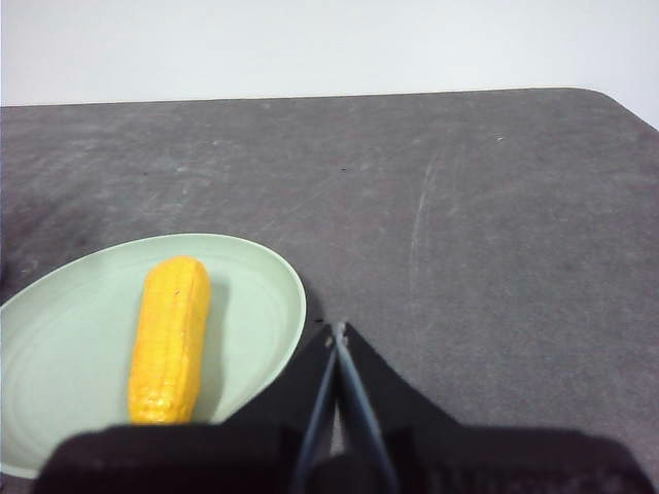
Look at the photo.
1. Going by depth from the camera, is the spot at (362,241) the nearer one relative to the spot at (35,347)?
no
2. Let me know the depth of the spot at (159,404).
0.224 metres.
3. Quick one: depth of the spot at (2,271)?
It's 0.385 metres away.
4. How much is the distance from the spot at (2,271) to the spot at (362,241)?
Close to 0.300 metres.
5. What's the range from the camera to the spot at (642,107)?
Around 0.740 metres.
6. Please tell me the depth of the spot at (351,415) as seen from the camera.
About 0.102 metres.
